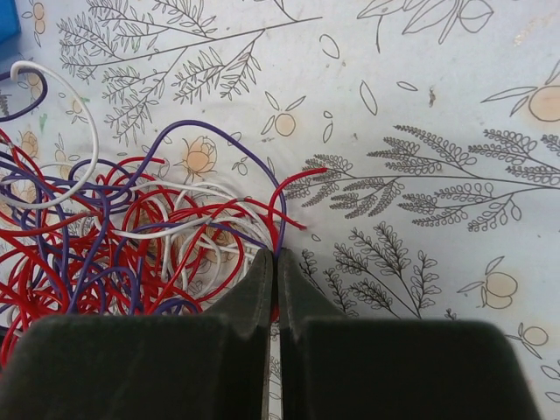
1. So how far away from us is the point at (401, 270) in this picture?
0.132 meters
2. In this picture, how far from the camera is the point at (399, 302)?
0.134 meters
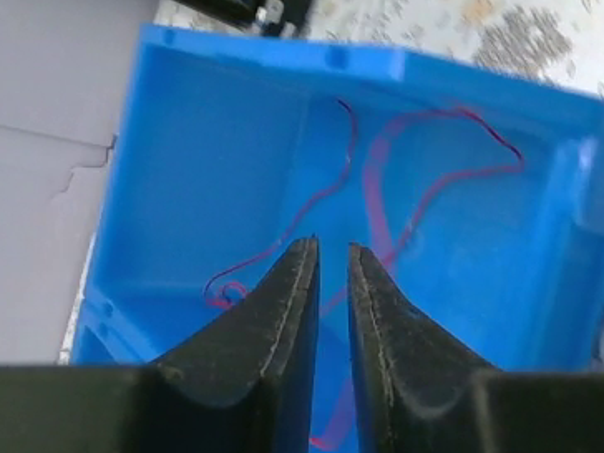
3. So how far away from us is the point at (311, 229) in this picture?
0.389 meters
4. In this picture, how far from the camera is the point at (440, 0)?
0.327 meters
